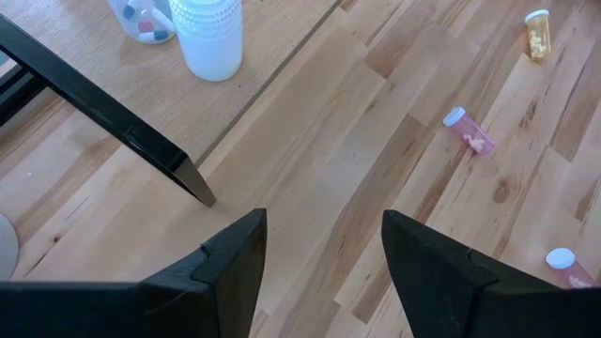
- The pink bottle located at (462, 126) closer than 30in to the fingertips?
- yes
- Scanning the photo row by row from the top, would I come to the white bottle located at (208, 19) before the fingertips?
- yes
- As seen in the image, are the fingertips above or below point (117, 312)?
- above
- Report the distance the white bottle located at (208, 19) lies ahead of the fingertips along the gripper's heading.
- 5.0cm
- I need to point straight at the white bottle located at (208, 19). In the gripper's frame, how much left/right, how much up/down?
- 5.2cm to the left, then 7.3cm up
